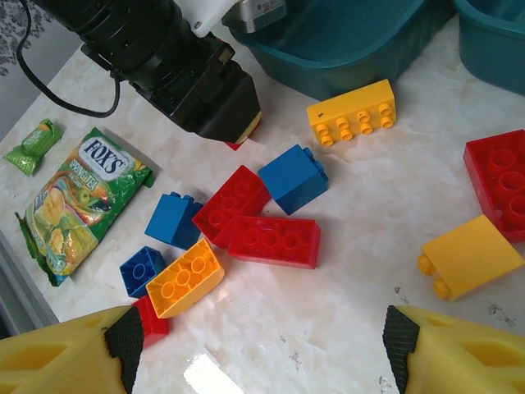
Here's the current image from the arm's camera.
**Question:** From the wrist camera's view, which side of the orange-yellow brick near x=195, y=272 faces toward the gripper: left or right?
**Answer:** right

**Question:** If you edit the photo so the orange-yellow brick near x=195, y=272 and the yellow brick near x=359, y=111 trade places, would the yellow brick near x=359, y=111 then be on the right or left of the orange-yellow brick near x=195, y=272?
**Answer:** left

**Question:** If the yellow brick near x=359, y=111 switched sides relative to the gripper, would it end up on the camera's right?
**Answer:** no

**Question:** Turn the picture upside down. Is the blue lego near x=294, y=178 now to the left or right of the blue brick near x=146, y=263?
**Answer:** left

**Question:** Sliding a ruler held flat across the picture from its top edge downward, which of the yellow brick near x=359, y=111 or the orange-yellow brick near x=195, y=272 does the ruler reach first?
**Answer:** the yellow brick

